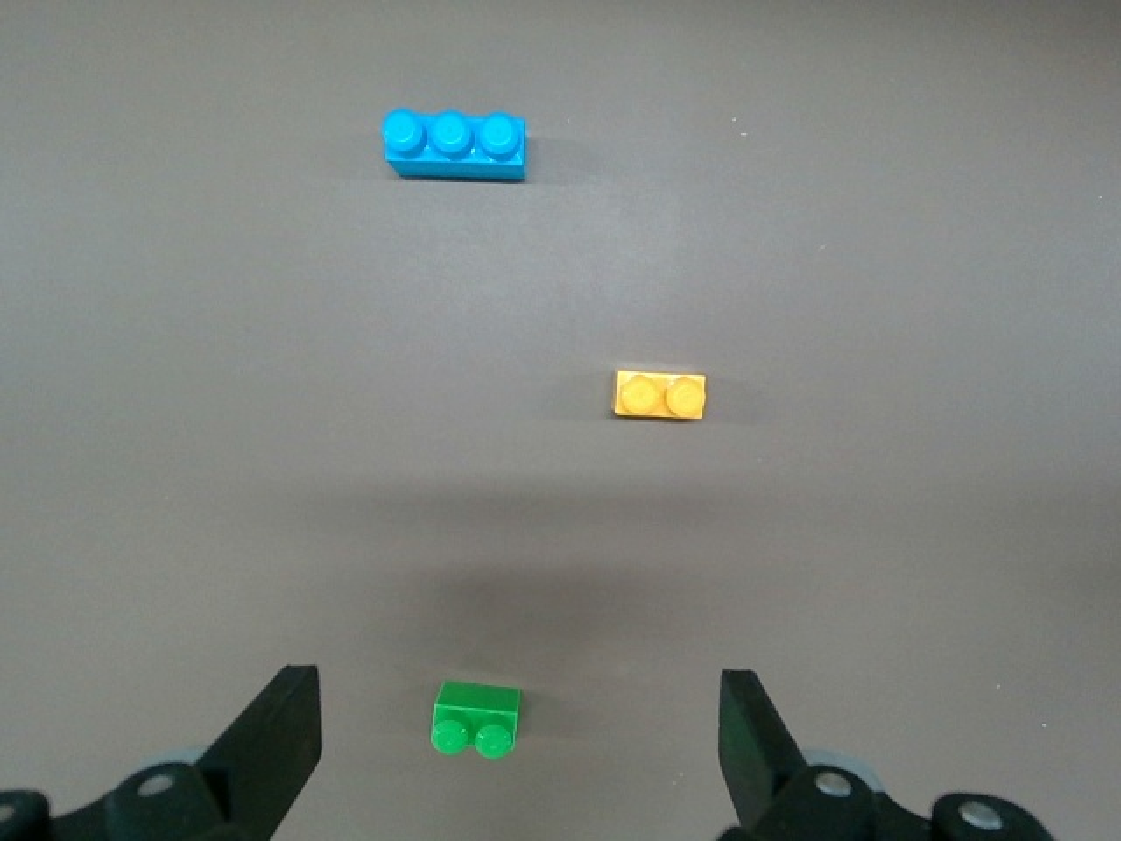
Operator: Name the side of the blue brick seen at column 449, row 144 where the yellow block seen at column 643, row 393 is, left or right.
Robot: right
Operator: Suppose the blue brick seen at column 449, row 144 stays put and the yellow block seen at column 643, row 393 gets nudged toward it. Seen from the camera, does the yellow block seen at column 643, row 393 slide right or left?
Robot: left
